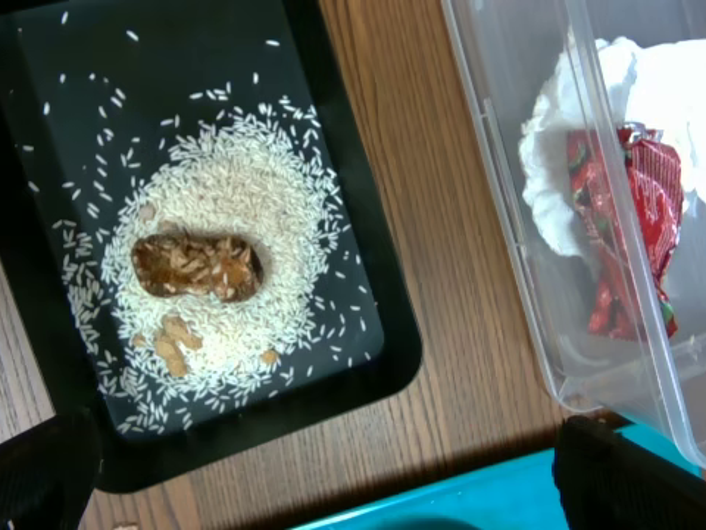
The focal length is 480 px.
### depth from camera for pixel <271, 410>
Depth: 27.8 centimetres.

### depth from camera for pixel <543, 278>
Depth: 31.6 centimetres.

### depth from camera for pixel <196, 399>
Depth: 27.2 centimetres.

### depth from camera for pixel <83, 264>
Depth: 25.7 centimetres.

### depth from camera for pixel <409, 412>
Depth: 30.4 centimetres.

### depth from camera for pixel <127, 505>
Depth: 26.7 centimetres.

